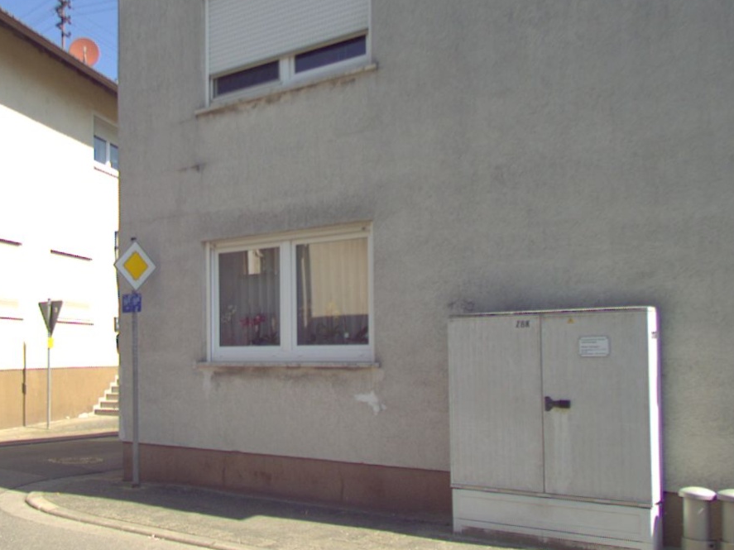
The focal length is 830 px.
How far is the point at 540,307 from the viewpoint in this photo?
6.98m

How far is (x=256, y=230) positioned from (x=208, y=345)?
133cm

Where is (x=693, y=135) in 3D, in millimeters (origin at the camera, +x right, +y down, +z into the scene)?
(2231, -944, 6546)

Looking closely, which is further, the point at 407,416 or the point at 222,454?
the point at 222,454

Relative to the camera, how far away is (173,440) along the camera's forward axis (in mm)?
8777

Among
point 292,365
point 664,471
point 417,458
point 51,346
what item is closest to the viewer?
point 664,471

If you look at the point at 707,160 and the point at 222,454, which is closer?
the point at 707,160

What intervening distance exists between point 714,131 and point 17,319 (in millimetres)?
13305

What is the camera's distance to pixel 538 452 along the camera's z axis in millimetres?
6515

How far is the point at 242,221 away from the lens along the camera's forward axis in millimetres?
8473

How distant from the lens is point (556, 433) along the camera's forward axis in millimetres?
6471

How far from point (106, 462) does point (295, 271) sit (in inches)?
190

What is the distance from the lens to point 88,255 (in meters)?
18.9

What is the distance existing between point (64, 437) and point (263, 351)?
799 centimetres

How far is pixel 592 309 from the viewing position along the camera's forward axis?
252 inches

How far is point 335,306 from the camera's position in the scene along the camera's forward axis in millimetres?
8296

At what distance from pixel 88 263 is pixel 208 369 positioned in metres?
11.6

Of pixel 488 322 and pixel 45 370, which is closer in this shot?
pixel 488 322

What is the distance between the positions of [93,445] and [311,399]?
7124mm

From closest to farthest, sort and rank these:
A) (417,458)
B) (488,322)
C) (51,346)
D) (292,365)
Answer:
(488,322) < (417,458) < (292,365) < (51,346)

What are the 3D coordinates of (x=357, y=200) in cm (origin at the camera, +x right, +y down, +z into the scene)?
(-11, -67, 786)

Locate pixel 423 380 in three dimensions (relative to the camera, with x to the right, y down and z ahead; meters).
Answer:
(0.46, 0.90, 7.40)

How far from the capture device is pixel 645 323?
6.27 metres
